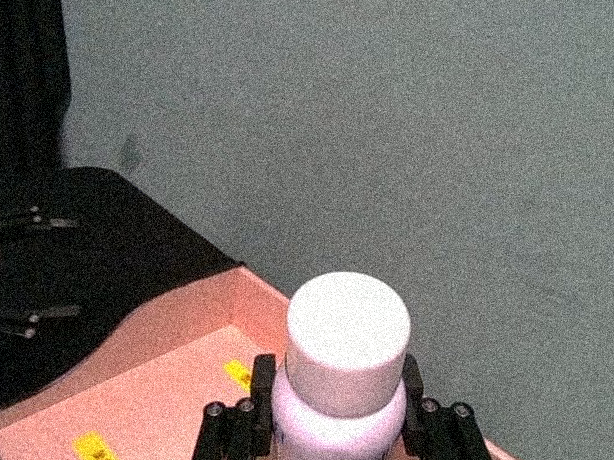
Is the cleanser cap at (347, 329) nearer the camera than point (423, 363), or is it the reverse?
cleanser cap at (347, 329)
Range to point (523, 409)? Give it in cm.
39.9
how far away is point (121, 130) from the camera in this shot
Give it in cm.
77.1
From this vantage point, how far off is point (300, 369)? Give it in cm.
12.2
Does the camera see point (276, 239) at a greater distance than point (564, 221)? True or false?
true
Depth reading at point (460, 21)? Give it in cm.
36.1
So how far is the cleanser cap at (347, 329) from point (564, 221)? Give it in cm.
28.9
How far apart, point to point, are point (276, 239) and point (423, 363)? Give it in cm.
22.2
